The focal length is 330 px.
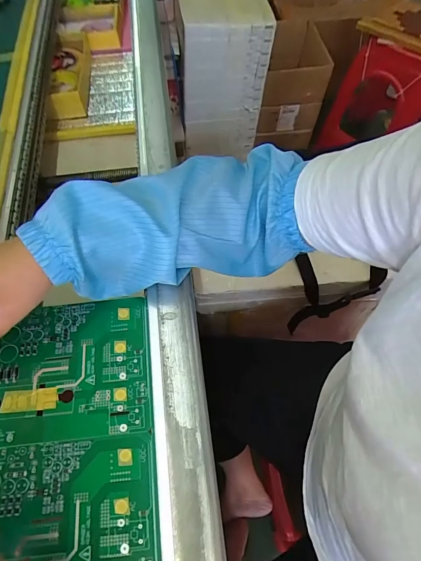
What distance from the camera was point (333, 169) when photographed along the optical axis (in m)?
0.31

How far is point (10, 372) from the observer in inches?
12.38

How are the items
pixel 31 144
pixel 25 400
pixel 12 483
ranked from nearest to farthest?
pixel 12 483 → pixel 25 400 → pixel 31 144

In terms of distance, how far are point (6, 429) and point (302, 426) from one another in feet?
1.41

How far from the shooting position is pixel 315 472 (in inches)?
15.56

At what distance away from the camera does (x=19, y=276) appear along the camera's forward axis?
282 millimetres

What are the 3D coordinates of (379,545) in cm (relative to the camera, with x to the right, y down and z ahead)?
(11.4, 17.9, 21.5)

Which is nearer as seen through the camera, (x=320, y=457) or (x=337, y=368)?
(x=320, y=457)

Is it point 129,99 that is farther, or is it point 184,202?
point 129,99

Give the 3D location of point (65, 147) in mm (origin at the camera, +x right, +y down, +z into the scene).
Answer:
(-298, -268, 704)

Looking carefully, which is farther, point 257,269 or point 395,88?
point 395,88

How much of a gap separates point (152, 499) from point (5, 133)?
1.753 feet

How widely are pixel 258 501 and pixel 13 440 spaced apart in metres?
0.67

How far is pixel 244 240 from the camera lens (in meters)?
0.37

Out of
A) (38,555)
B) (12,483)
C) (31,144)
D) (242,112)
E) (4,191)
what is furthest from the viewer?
(242,112)

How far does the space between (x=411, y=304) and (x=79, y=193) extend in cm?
28.9

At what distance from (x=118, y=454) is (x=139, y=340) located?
0.11 meters

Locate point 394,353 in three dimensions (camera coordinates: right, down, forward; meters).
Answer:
(0.145, 0.060, 0.271)

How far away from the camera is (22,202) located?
0.46 m

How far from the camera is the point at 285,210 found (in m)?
0.35

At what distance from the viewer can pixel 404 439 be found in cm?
23.4

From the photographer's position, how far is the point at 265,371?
576 millimetres

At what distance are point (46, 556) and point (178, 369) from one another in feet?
0.60
